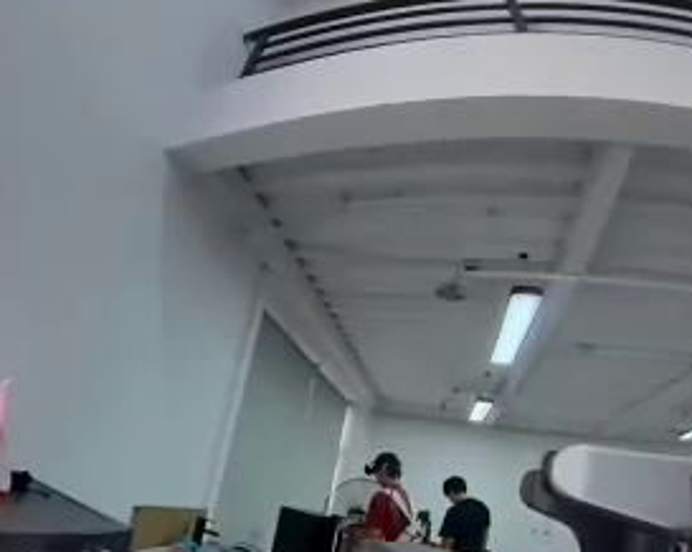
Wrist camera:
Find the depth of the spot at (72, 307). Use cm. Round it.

121cm.

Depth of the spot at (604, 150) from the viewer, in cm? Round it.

157cm.

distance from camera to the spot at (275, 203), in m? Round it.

2.45m.

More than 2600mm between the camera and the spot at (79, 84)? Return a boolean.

False

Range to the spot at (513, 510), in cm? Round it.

436cm.

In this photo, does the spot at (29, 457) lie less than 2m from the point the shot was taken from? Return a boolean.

True

